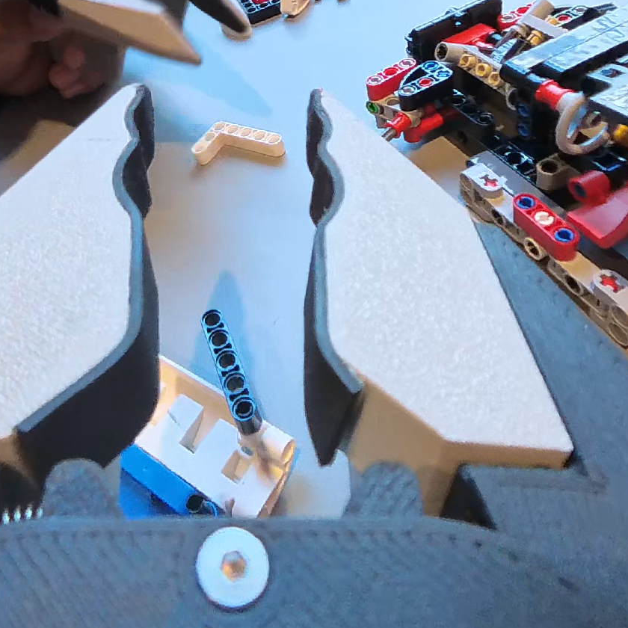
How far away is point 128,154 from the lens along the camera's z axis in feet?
0.332

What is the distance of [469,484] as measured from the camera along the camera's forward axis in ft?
0.230

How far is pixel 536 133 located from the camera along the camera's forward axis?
0.642 ft

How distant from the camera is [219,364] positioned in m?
0.190

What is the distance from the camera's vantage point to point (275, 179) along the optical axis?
255 millimetres

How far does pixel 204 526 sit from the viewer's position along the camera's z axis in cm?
5.8

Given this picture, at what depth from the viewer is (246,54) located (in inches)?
12.51

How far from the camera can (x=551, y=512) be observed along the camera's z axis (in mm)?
68

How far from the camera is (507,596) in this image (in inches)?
2.31
